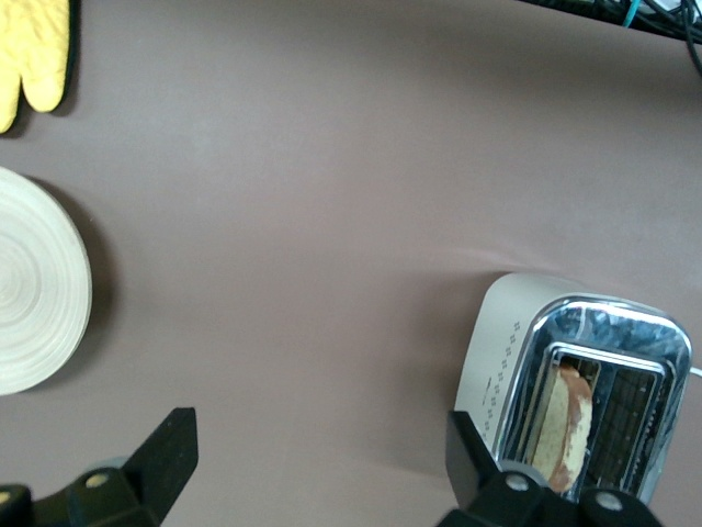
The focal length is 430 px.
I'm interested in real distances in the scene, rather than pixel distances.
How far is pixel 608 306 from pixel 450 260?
0.683 ft

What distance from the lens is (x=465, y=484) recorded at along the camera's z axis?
12.2cm

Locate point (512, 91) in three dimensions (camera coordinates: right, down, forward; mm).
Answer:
(198, -217, 526)

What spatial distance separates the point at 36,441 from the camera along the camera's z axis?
0.596 metres

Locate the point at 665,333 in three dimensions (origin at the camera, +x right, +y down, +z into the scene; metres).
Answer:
(0.278, 0.061, 0.376)

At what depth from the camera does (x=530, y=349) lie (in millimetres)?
381

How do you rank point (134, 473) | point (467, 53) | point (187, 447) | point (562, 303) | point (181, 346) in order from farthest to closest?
point (181, 346) → point (467, 53) → point (562, 303) → point (187, 447) → point (134, 473)

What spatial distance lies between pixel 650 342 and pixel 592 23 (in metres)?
0.391

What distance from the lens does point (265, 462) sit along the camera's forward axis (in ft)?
1.930

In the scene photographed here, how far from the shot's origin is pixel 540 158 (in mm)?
534

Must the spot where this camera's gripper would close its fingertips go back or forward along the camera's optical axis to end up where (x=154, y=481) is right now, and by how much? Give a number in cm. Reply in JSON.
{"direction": "back", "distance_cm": 4.7}

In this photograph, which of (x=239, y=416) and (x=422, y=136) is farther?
(x=239, y=416)

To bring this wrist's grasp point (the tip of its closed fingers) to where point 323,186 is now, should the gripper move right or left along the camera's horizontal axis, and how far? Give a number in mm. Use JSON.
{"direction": "left", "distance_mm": 29}

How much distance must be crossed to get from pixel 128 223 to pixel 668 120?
0.703 metres

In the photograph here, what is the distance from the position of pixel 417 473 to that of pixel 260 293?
329 millimetres

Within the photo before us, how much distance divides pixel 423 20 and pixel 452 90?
92 mm

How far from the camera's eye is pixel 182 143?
543 mm

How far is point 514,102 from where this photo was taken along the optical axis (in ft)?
1.731

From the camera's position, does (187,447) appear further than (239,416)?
No

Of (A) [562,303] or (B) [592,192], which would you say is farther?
(B) [592,192]

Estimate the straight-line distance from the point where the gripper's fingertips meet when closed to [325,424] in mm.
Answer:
446

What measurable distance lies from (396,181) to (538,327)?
0.837 feet

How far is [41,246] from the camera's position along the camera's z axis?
0.535 metres

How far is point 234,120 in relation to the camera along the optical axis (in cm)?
53.8

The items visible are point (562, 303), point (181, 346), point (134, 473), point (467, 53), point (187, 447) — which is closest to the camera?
point (134, 473)

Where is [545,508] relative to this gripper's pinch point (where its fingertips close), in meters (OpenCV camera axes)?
(0.056, -0.003, -0.065)

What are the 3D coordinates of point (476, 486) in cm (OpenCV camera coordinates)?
(3.3, 5.9, 11.3)
